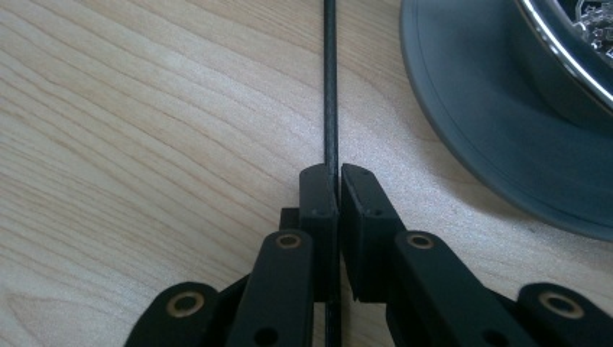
**Tell me the distance from the viewpoint to the spot at pixel column 91, row 330. (Unit: inches) Number only.**
4.3

**How far away does the spot at pixel column 392, row 96 sit from the point where this was shot (inches)? Number only.**
4.7

**Estimate, in the real 3D scene, the distance from the spot at pixel column 496, row 208 to the thin black rod at column 331, row 87. (Unit: inches) Number only.**
2.9

**Compute the depth of the thin black rod at column 331, row 87 in camera coordinates. (Unit: inches) Number only.**
4.7

